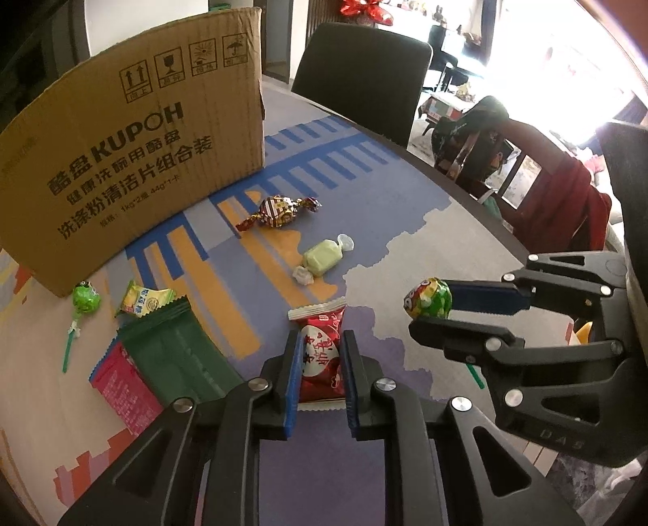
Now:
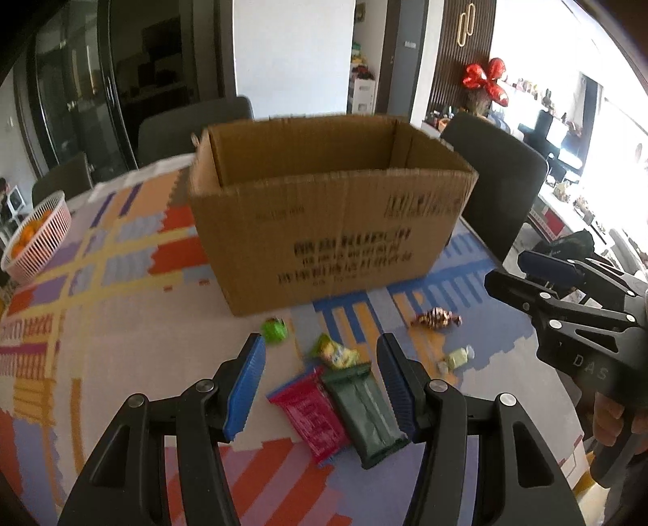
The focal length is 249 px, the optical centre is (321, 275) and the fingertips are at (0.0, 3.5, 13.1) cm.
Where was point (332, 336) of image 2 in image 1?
[143, 282]
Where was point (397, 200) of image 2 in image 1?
[133, 73]
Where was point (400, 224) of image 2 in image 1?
[158, 102]
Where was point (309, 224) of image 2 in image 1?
[51, 153]
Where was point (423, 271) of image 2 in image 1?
[255, 162]
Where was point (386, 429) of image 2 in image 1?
[215, 391]
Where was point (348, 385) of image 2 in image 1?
[153, 339]
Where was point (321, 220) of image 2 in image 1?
[59, 142]
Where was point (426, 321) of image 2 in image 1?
[260, 217]
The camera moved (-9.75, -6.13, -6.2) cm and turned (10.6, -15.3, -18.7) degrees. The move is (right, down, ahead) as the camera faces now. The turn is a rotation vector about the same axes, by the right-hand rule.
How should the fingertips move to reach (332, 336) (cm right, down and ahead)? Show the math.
In image 1: (143, 282)
Lens distortion: too large to triangulate
Estimated depth ~ 24.2 cm
Right of the camera ~ 1.1 cm
Down from the camera ~ 6.1 cm
Offset = (right, down, depth) - fingertips = (1.1, 6.1, 24.2) - (0.0, 3.5, 13.1) = (1.1, 2.6, 11.1) cm
Between the fingers? no
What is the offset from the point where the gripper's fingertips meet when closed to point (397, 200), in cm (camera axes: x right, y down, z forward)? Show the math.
In image 1: (133, 73)
Lens distortion: too large to triangulate
Estimated depth ~ 17.4 cm
Right of the camera ~ 5.7 cm
Down from the camera ~ -5.6 cm
Offset = (right, down, depth) - fingertips = (5.7, -5.6, 17.4) - (0.0, 3.5, 13.1) = (5.7, -9.1, 4.3) cm
Between the fingers? no
